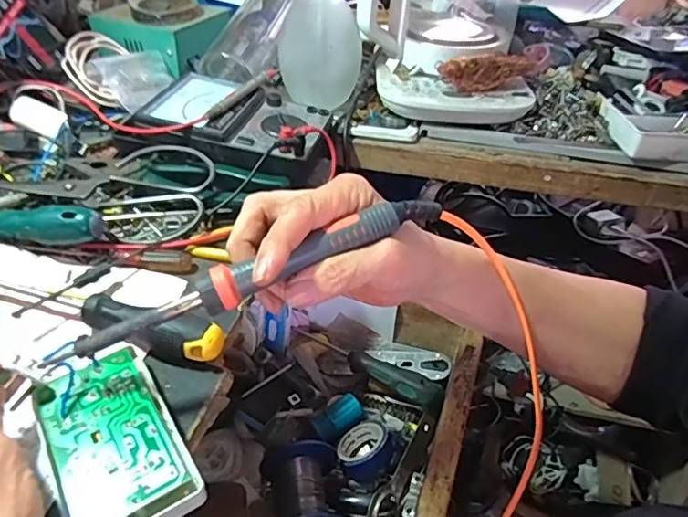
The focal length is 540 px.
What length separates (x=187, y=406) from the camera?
33.3cm

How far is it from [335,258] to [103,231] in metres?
0.211

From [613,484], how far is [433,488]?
660mm

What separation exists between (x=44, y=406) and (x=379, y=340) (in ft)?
1.114

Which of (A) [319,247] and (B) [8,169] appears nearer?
(A) [319,247]

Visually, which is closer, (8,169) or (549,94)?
(8,169)

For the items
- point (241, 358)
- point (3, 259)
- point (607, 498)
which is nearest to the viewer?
point (3, 259)

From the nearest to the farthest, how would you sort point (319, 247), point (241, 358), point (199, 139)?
1. point (319, 247)
2. point (199, 139)
3. point (241, 358)

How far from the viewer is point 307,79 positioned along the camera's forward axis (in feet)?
1.865

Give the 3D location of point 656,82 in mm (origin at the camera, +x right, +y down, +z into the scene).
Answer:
(341, -192, 590)

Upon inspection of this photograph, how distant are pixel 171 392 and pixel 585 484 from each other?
80.5 centimetres

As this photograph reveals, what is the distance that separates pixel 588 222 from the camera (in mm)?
856

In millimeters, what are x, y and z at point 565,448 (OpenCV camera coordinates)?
(377, 324, 921)

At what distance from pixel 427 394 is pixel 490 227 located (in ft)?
1.546

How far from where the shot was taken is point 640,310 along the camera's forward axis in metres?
0.385

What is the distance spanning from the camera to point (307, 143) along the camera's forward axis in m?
0.500

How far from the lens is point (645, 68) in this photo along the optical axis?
1.937ft

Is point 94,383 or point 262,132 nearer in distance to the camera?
point 94,383

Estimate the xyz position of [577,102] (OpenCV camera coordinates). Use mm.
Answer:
(251, -167, 581)

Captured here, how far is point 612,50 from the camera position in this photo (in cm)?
62.5

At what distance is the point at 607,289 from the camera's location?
39.4cm

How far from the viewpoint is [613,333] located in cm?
38.3

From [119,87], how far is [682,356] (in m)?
0.560
